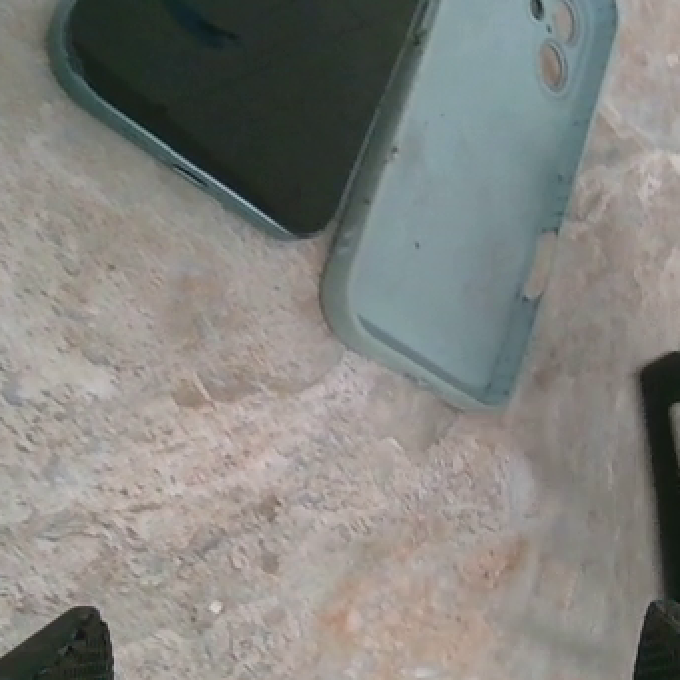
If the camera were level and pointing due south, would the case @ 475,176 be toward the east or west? West
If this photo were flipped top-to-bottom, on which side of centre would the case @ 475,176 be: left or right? Right
